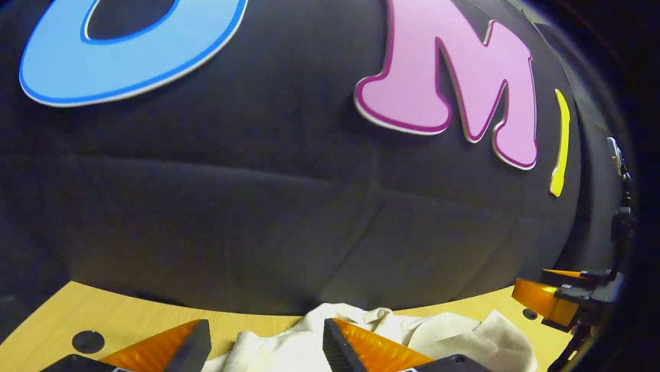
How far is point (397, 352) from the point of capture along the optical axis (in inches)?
3.43

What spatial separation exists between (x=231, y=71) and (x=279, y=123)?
0.069 metres

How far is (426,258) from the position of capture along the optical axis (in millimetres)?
311

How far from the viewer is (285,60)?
189 millimetres

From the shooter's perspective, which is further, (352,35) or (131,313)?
(131,313)

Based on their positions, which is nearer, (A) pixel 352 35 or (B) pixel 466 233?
(A) pixel 352 35

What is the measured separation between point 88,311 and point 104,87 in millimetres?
365

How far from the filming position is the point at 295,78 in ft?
0.647

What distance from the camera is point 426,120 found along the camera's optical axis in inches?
9.23

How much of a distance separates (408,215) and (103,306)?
465 mm

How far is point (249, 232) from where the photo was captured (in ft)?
0.780

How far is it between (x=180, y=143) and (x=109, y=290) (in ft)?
1.011

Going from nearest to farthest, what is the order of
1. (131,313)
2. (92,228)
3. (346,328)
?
(346,328), (92,228), (131,313)

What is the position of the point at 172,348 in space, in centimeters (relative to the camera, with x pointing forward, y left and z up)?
(6.9, 6.6, -8.3)

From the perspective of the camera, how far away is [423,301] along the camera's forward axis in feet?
1.195

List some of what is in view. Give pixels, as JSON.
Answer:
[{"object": "wooden table", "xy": [40, 317]}]

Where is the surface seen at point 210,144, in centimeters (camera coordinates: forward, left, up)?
(19.6, 10.3, 4.4)

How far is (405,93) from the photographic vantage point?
0.221 metres
